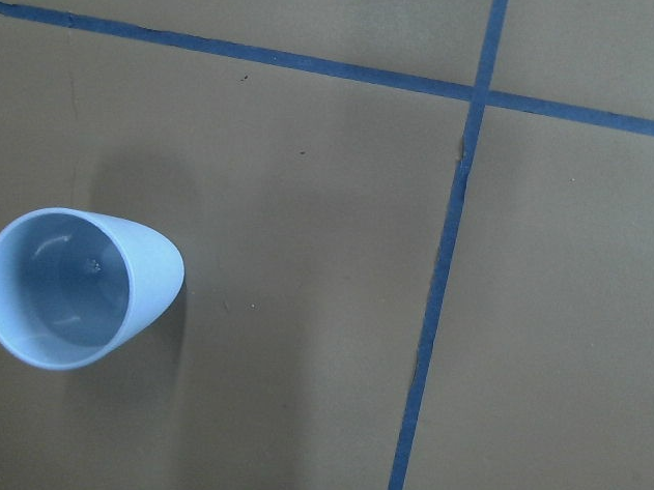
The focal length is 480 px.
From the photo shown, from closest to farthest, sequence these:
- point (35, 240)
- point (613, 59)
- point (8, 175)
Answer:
point (35, 240) → point (613, 59) → point (8, 175)

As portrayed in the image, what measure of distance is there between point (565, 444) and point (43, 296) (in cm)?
34.7

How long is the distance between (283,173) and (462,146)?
0.403ft

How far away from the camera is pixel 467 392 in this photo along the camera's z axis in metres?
0.33

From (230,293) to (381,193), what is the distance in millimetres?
126

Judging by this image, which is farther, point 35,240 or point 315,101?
point 315,101

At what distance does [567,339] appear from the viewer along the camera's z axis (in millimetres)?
324

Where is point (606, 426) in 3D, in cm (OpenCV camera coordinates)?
(19.0, 12.3, 32.5)

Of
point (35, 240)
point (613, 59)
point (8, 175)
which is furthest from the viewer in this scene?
point (8, 175)

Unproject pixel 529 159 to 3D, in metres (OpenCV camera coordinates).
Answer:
(0.135, -0.058, 0.320)

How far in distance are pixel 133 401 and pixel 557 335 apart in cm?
29.9

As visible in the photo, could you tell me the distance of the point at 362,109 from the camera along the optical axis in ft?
1.06

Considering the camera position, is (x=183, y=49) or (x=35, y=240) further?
(x=183, y=49)

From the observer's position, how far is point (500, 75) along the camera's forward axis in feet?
1.05

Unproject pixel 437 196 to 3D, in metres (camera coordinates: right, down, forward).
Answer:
(0.075, -0.033, 0.324)

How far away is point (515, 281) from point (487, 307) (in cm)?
2.6

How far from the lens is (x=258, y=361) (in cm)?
33.6

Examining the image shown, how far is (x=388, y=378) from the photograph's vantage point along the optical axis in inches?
13.05

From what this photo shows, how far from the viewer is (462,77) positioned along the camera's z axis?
0.32 metres

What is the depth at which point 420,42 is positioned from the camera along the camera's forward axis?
32.1cm

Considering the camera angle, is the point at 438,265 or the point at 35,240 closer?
the point at 35,240

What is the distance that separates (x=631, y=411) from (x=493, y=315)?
0.373 ft

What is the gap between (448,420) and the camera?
0.33 metres
